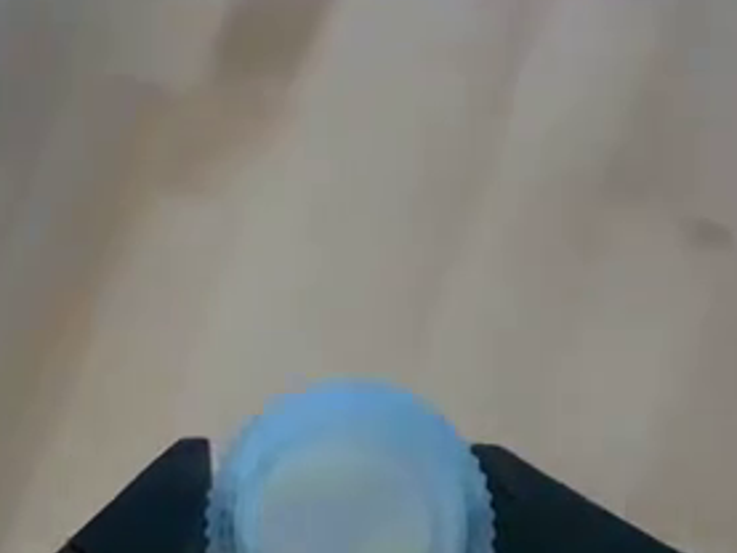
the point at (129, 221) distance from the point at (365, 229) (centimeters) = 11.1
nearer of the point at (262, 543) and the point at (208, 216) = point at (262, 543)
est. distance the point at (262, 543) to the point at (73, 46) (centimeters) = 38.3
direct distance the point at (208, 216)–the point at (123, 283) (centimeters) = 5.0
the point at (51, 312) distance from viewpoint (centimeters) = 38.9
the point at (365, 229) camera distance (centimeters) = 37.5
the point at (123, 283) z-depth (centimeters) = 38.7
